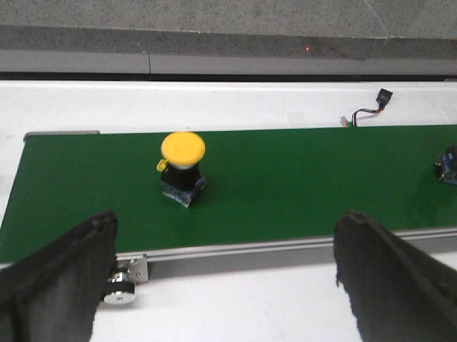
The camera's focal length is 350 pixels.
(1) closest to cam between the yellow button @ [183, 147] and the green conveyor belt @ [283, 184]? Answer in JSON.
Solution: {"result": "yellow button"}
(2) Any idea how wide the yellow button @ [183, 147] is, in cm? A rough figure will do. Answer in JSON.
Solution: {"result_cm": 4}
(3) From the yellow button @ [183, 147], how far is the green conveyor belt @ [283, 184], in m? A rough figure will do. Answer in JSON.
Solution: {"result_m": 0.13}
